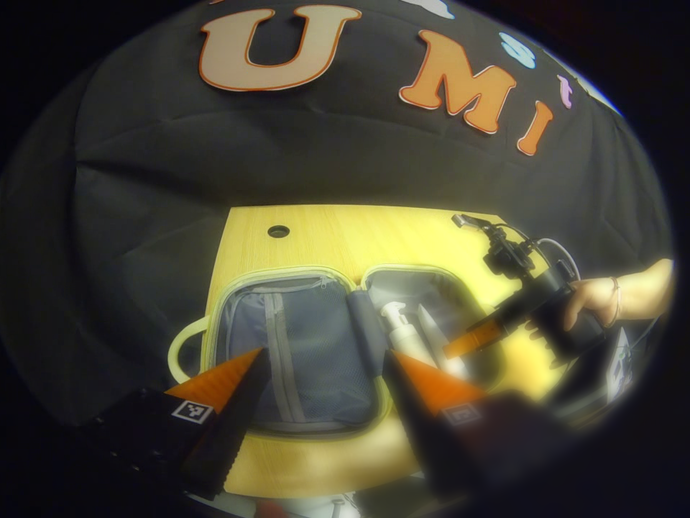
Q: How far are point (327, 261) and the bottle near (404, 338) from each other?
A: Around 0.268m
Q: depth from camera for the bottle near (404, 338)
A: Around 0.340m
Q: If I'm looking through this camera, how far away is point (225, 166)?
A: Around 0.471m
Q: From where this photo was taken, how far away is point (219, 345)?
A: Around 0.273m
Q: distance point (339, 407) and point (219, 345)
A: Around 0.194m
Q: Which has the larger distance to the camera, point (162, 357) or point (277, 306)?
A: Point (162, 357)
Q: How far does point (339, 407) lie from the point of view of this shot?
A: Around 0.237m
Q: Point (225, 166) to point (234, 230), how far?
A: Around 0.195m
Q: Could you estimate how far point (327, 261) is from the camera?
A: Around 0.527m
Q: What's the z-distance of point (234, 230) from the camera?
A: Around 0.556m
